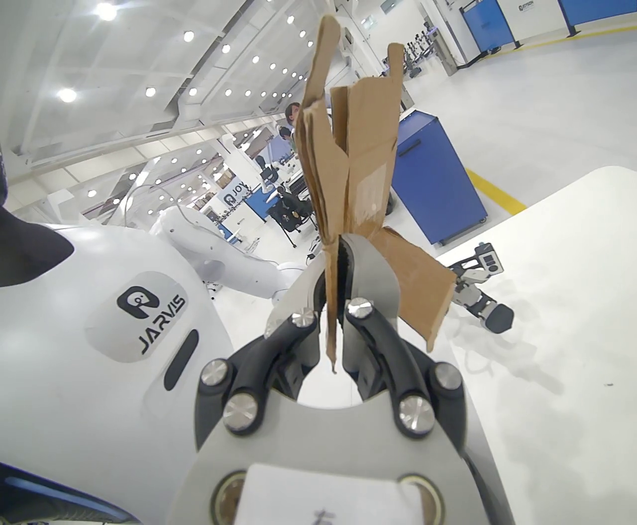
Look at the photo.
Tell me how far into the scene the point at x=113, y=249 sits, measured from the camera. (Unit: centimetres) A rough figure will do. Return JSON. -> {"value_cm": 24}
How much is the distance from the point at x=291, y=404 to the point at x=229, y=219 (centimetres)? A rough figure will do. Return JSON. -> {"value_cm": 554}
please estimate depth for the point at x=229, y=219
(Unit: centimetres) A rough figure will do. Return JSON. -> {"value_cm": 514}
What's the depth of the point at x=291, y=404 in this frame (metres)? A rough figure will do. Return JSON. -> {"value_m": 0.06}
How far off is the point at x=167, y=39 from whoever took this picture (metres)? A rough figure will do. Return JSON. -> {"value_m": 3.67}
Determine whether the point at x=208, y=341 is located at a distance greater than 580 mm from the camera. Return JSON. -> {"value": false}
